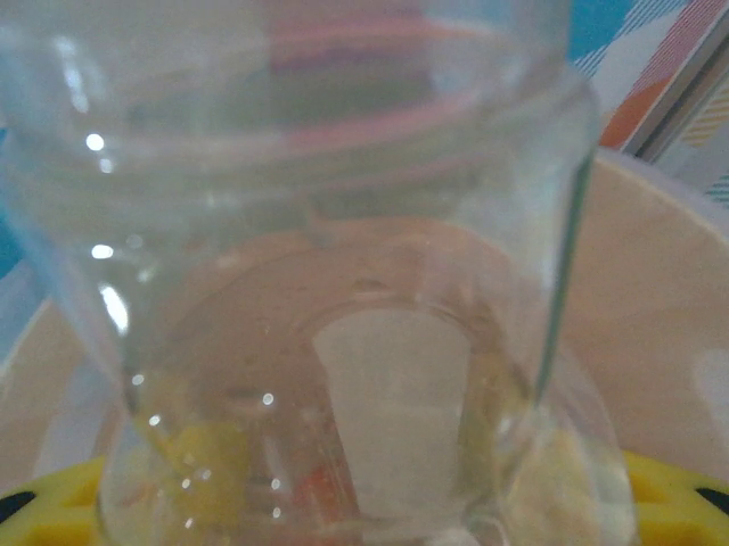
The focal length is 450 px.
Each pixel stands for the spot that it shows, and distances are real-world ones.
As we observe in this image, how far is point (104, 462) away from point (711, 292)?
200 millimetres

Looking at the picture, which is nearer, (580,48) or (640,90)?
(580,48)

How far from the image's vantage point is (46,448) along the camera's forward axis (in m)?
0.133

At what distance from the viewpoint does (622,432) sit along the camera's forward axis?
21.5 centimetres

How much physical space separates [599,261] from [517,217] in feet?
0.205

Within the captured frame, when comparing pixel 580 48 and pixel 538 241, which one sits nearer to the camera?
pixel 538 241

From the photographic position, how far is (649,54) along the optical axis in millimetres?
366

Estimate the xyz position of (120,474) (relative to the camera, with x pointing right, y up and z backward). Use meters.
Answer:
(-0.036, -0.031, -0.068)

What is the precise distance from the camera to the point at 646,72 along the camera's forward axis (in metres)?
0.390

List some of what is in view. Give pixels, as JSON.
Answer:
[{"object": "clear plastic bottle", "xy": [342, 284]}]

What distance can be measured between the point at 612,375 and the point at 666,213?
88 mm

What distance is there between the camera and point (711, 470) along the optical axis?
0.574 feet

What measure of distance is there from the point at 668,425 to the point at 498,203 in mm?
127

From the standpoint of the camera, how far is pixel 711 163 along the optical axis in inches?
19.42

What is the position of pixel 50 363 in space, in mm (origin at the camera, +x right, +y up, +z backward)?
(-95, -28, -137)

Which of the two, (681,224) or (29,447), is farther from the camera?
(681,224)

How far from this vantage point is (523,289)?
0.167 metres

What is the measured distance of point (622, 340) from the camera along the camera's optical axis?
0.208m
